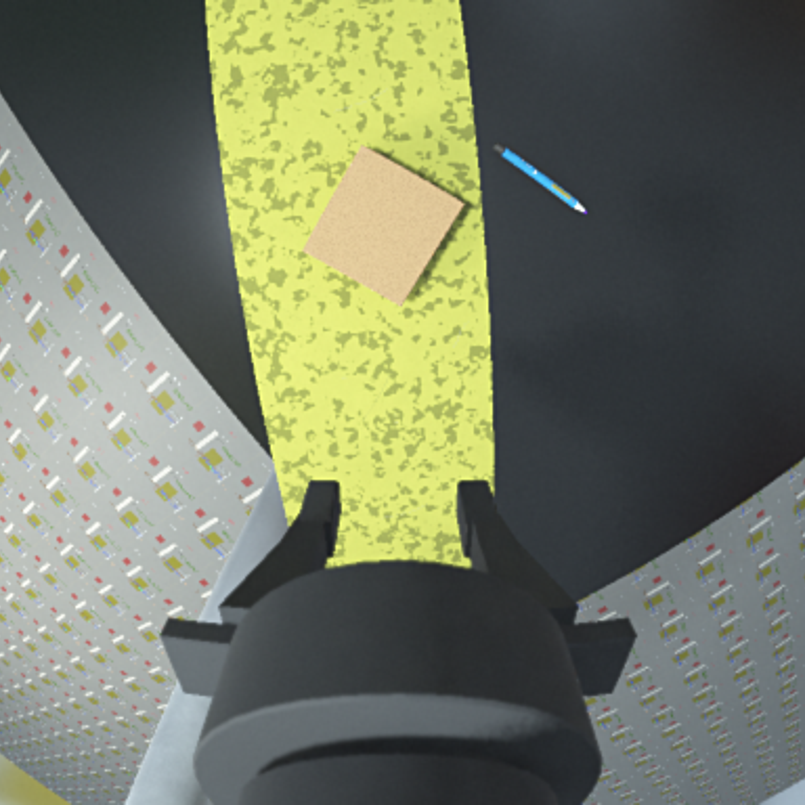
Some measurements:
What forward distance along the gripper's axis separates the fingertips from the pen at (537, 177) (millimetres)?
about 266 mm
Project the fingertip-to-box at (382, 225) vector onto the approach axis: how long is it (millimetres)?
about 245 mm
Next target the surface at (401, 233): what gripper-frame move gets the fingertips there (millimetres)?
2 mm right, 62 mm up, 245 mm forward
